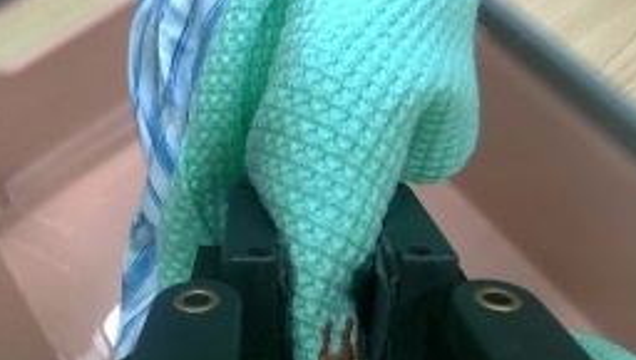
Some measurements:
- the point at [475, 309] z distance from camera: 0.074 m.
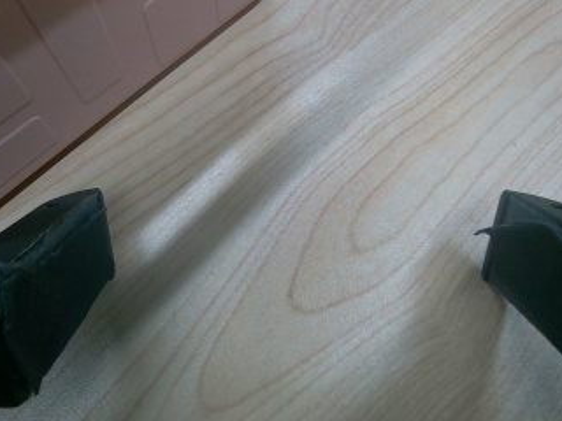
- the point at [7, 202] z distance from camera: 0.100 m.
